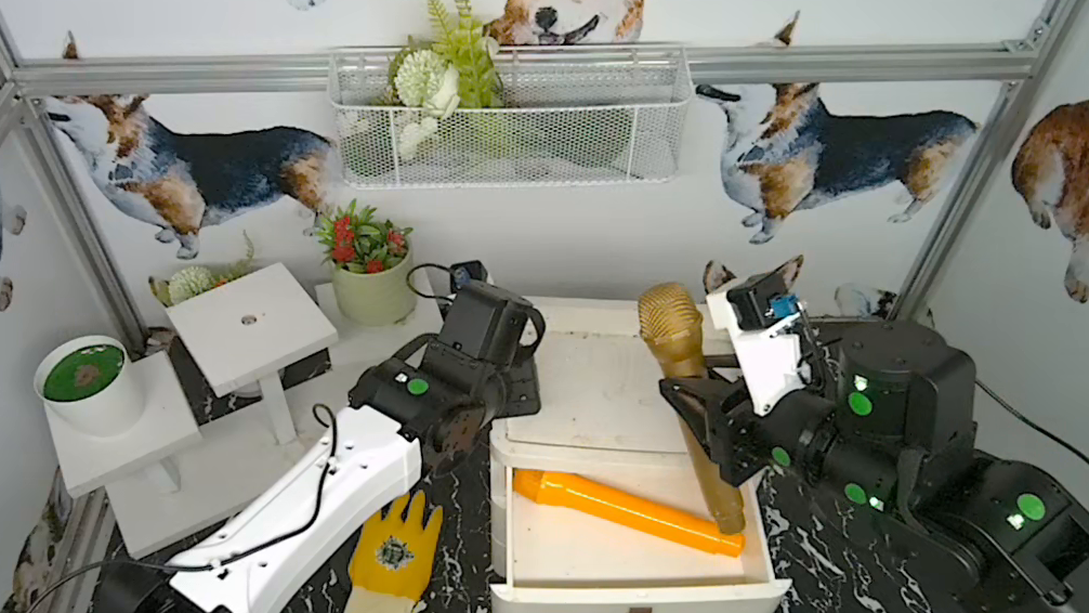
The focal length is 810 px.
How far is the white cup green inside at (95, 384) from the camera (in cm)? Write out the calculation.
Edge pixels: (61, 418), (129, 350)
Physical span ≈ 9.7 cm
Span in the image = sqrt((129 - 61)^2 + (418 - 350)^2) = 96 px
Depth = focal length * physical span / span in the image = 810 * 9.7 / 96 = 81.8 cm
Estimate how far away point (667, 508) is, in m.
0.823
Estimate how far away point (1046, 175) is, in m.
0.960
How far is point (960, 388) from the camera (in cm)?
44.2
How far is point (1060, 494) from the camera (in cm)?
45.8
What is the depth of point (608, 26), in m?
0.930
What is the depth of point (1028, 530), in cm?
44.5
